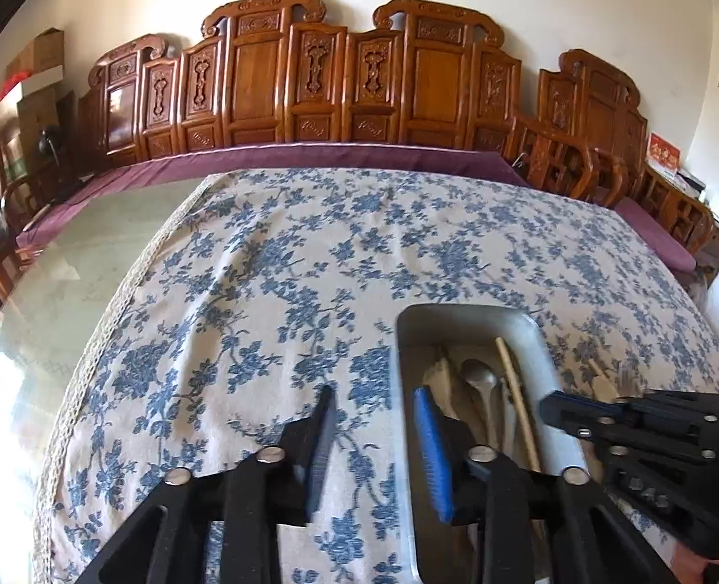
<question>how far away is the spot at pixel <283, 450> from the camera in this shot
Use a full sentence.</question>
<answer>The camera sees the spot at pixel <283, 450> at a depth of 80 mm.</answer>
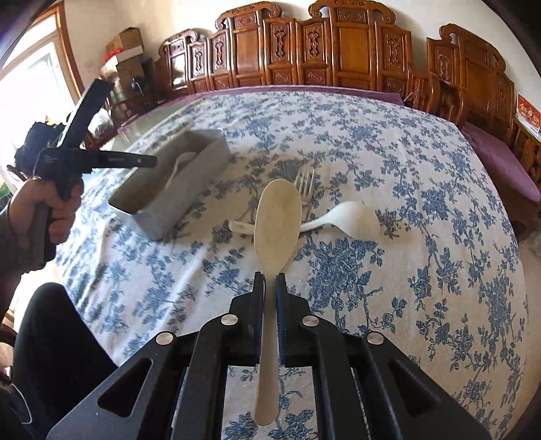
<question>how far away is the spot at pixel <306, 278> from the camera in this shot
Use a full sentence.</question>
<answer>The camera sees the spot at pixel <306, 278> at a depth of 198 mm.</answer>
